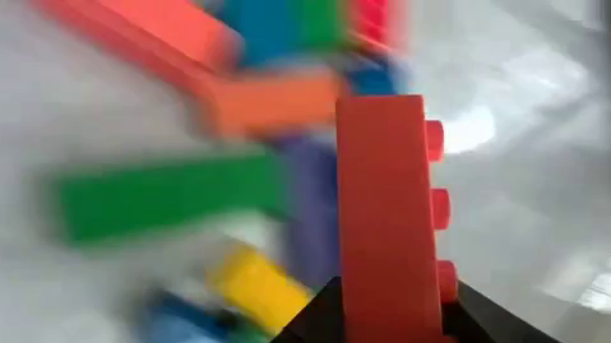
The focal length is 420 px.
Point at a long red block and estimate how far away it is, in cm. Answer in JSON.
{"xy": [385, 217], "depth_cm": 8.6}
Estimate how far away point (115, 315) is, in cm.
17.2
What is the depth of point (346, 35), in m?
0.206
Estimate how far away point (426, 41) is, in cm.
26.3
